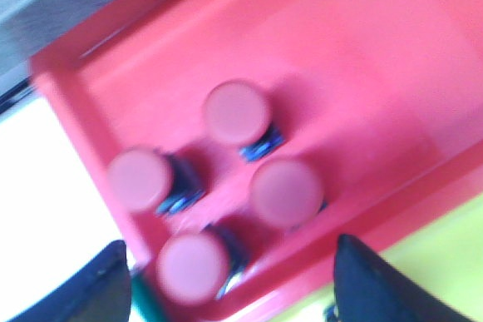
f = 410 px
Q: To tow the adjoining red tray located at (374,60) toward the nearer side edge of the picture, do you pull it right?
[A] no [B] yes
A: B
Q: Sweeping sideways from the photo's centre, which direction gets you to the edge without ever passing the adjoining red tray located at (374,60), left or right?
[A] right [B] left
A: B
